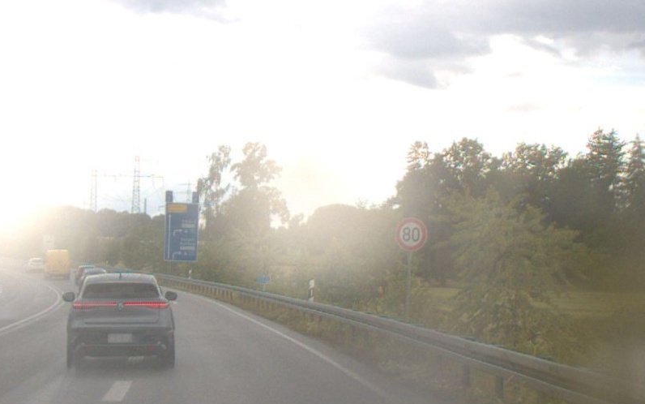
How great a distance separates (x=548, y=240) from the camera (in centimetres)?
4384

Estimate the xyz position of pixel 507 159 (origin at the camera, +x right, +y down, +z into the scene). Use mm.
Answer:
(3384, -733, 24362)

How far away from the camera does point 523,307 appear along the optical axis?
4362 centimetres

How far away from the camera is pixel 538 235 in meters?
46.0

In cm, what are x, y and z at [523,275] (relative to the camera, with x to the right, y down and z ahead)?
(654, 231, 4322)

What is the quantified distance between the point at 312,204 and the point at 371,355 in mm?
3113

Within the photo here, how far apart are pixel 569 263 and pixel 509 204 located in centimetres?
284

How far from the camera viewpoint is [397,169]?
24.6m

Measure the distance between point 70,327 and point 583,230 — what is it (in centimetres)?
2886

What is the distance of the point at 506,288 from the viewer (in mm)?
42897

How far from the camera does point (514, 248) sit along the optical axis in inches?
1711

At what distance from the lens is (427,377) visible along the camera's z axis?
18902 mm

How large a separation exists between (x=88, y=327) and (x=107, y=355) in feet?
1.65

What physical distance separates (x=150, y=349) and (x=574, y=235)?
2782 cm

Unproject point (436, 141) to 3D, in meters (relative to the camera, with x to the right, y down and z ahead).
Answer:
(2.11, -1.07, 24.62)

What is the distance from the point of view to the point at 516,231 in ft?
152

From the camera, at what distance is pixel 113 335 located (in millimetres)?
19909
